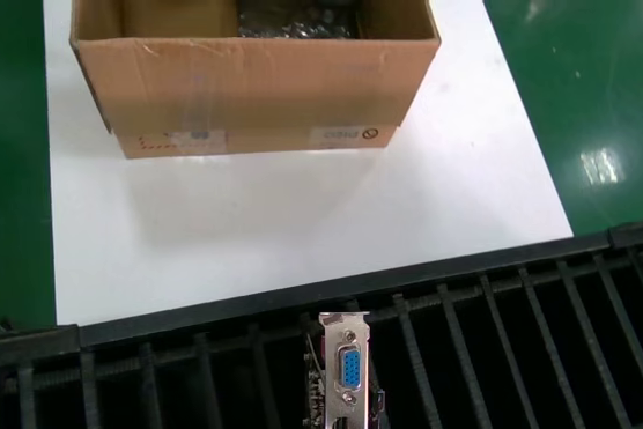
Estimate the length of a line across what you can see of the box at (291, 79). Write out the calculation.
Real size ≈ 29.9 cm
Endpoints: (86, 79), (421, 79)
Apparent size = 421 - 86 = 335 px
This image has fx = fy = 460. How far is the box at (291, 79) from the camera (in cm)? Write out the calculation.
Depth = focal length × real size / apparent size = 460 × 29.9 / 335 = 41.1 cm
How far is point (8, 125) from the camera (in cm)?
111.1
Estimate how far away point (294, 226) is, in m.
0.489
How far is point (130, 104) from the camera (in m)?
0.409
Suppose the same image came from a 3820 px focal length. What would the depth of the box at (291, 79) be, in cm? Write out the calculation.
Depth = focal length × real size / apparent size = 3820 × 29.9 / 335 = 340.9 cm
